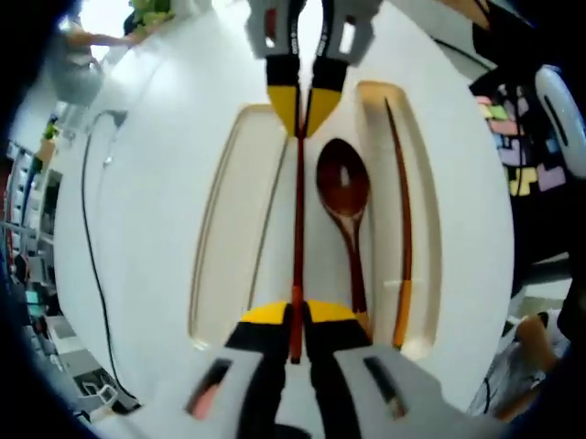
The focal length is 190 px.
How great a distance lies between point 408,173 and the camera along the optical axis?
142mm

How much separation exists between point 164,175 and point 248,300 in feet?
0.52

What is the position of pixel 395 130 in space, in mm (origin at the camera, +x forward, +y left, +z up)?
(149, -90, 80)

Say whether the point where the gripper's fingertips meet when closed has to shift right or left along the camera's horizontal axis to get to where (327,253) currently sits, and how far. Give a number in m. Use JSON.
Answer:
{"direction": "right", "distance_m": 0.024}

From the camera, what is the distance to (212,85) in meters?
0.19

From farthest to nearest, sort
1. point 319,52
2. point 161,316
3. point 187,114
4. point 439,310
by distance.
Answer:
point 187,114, point 161,316, point 439,310, point 319,52

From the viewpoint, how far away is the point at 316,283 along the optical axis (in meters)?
0.14

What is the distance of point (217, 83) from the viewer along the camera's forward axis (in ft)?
0.61

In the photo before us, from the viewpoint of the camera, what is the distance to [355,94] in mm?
160

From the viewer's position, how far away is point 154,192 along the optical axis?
168 millimetres

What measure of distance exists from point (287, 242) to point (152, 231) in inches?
5.84

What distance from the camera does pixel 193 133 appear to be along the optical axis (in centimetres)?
17.4

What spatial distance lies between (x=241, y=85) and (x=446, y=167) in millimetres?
238

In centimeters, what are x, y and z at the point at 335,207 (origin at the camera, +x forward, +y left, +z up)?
(13.5, -2.7, 0.7)

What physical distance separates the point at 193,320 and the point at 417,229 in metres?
0.21

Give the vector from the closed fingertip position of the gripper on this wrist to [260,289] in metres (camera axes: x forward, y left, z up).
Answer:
(0.016, 0.027, -0.006)

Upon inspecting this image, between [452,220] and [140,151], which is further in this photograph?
[140,151]

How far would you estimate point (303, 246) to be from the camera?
0.14 metres

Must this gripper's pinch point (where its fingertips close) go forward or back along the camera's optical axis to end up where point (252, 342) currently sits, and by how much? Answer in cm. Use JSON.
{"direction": "back", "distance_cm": 6.2}

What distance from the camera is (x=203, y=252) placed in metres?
0.15

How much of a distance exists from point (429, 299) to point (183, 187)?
24.8 cm

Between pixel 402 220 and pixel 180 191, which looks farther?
pixel 180 191

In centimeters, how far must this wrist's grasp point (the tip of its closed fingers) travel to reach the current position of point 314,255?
3.1

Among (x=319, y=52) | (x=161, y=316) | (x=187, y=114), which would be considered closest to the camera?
(x=319, y=52)

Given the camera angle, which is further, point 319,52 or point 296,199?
point 296,199

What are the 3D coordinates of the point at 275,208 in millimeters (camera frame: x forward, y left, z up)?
(150, 18, 6)

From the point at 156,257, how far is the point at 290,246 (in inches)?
5.64
